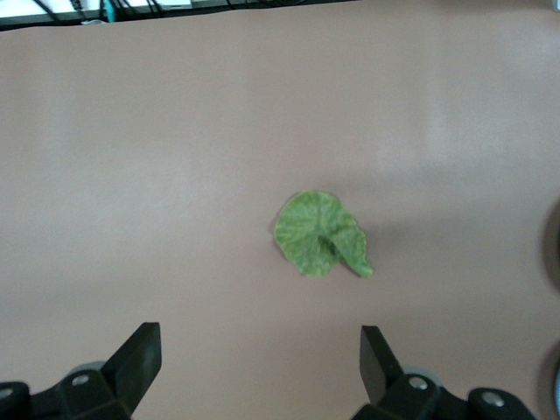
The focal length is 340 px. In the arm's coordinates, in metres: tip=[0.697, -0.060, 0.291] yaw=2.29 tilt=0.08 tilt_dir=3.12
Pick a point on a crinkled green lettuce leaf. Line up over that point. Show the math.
Crinkled green lettuce leaf: pixel (318, 235)
Where the gripper would land: (263, 254)
Gap right in the picture ≈ 0.073 m
Gap up in the picture ≈ 0.024 m
Picture right, in the arm's axes = (cos(yaw), sin(yaw)) = (cos(2.29), sin(2.29)) = (-0.659, 0.752)
Picture up, in the arm's axes = (-sin(yaw), cos(yaw)) = (-0.752, -0.659)
Move = gap right * picture right + gap up * picture up = 0.073 * (-0.659, 0.752) + 0.024 * (-0.752, -0.659) = (-0.066, 0.039) m
Goal = tip + move = (0.697, -0.060) + (-0.066, 0.039) = (0.631, -0.021) m
Distance to move = sqrt((-0.066)^2 + 0.039^2) = 0.077 m
Lined up to begin with (within 0.02 m)? 0.077 >= 0.02, so no
